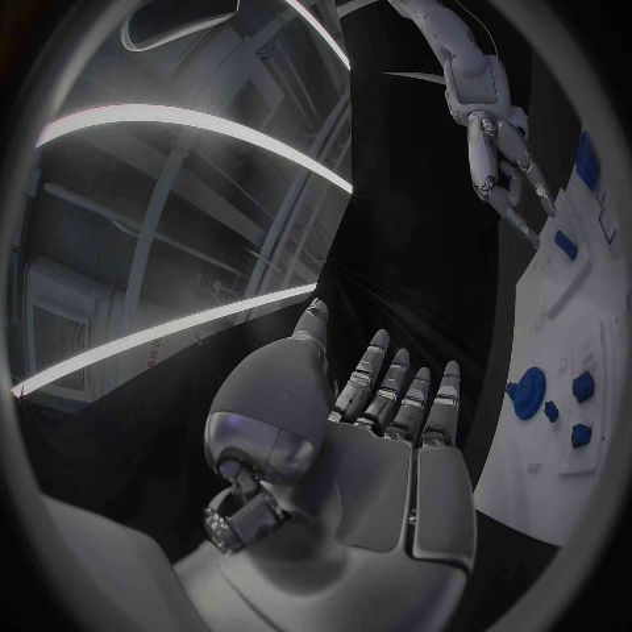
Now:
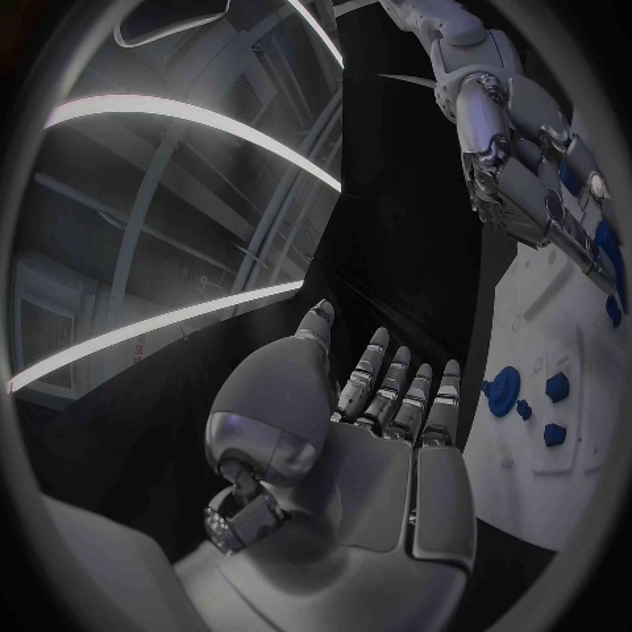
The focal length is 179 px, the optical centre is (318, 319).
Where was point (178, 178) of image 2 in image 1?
[189, 185]
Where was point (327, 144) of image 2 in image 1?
[336, 145]
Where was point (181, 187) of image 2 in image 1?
[192, 194]
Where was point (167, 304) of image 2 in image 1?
[181, 309]
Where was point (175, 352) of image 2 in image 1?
[189, 356]
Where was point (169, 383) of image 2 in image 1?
[183, 388]
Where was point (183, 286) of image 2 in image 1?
[196, 291]
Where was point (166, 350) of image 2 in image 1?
[180, 355]
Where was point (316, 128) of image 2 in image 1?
[325, 130]
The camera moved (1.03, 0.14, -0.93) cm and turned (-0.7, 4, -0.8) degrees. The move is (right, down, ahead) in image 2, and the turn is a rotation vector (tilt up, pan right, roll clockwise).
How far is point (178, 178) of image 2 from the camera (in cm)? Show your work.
Match in image 1: (189, 185)
Lens distortion: too large to triangulate
Depth ≈ 156.7 cm
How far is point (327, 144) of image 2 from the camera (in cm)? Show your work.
Match in image 1: (336, 145)
Lens distortion: small
Corrected for the turn = (336, 145) rotated by (0.7, -4, 0.8) degrees = (326, 142)
Shift in y = 142 − 144 = -2 px, too small to triangulate
Depth ≈ 241.8 cm
